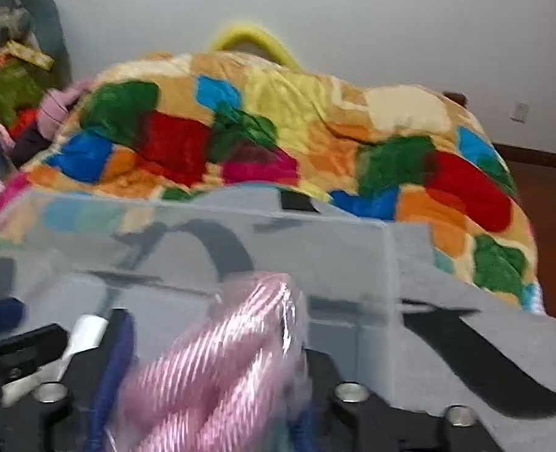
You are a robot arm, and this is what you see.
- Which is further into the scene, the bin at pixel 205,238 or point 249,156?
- point 249,156
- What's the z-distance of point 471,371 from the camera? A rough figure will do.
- 208 mm
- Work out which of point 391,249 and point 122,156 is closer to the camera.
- point 391,249
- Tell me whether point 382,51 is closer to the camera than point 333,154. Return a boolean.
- false
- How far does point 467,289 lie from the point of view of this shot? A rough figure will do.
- 315 mm
